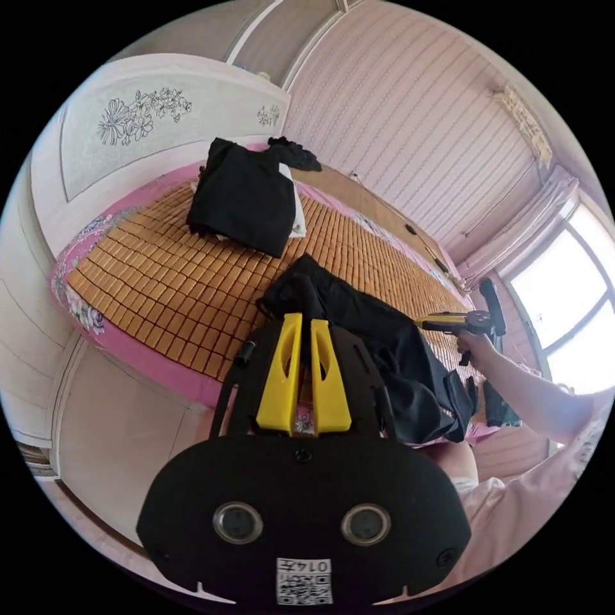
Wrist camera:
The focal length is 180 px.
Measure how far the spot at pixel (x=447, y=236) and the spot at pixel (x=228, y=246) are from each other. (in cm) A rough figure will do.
Estimated: 265 centimetres.
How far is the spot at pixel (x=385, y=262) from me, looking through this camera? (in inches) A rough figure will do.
About 32 inches from the camera.
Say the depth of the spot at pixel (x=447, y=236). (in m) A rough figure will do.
Maybe 1.87 metres.
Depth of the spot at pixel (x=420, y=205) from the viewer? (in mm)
1691 millimetres or so.
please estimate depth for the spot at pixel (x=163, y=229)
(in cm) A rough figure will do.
The depth is 38 centimetres.
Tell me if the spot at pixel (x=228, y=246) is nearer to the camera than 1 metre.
Yep.
